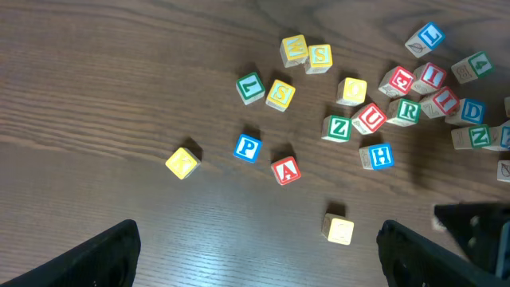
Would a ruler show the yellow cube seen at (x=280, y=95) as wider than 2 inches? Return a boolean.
False
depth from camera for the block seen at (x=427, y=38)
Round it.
About 14 inches from the camera.
